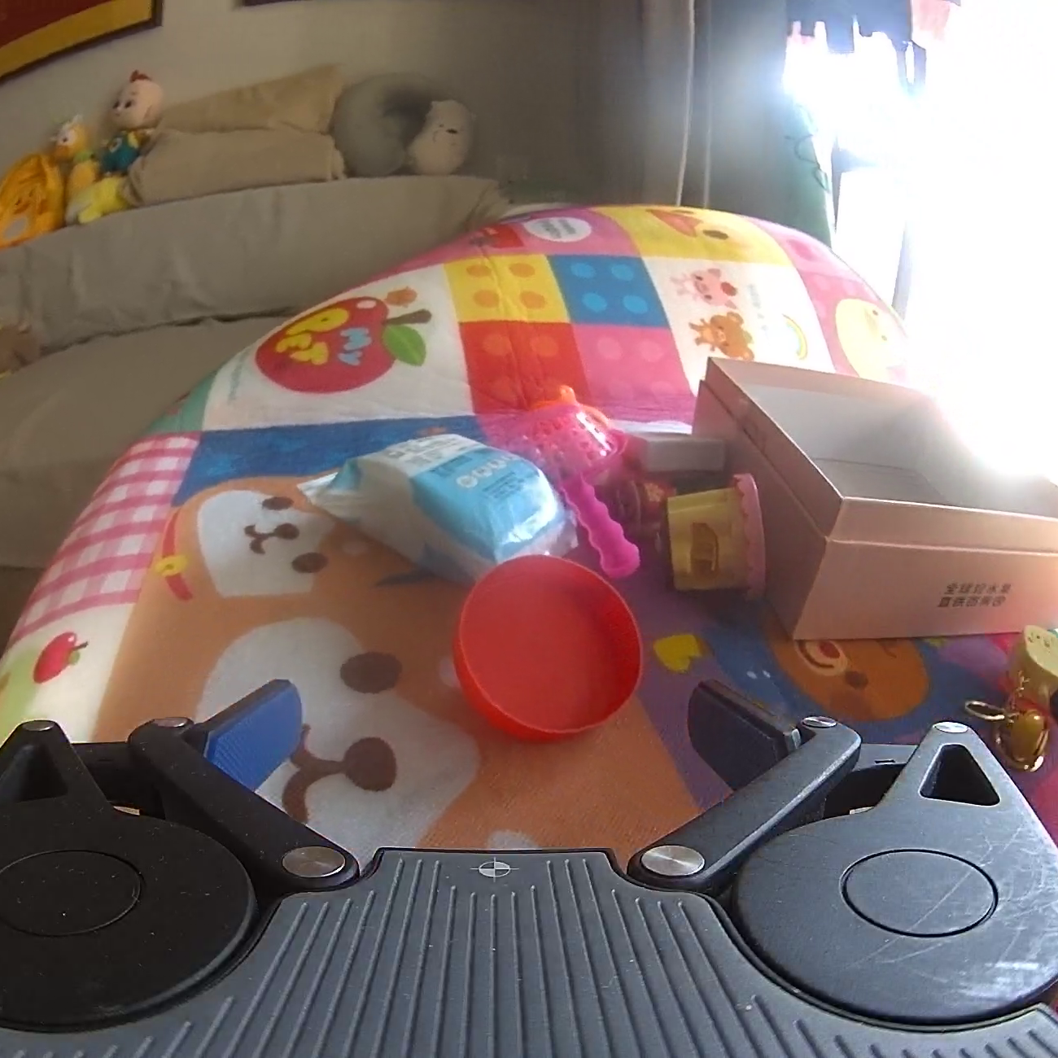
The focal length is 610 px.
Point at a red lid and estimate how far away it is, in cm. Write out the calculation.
Position in the image: (546, 640)
Endpoints: (511, 560), (579, 731)
Span in the image = √((579 − 511)² + (731 − 560)²) = 184 px
Real span ≈ 6.3 cm
Depth = focal length × real span / span in the image = 610 × 6.3 / 184 = 20.9 cm
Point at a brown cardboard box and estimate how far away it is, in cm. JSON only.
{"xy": [894, 534], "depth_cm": 20.7}
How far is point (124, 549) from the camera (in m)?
0.277
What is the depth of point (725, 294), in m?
0.555
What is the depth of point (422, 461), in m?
0.271
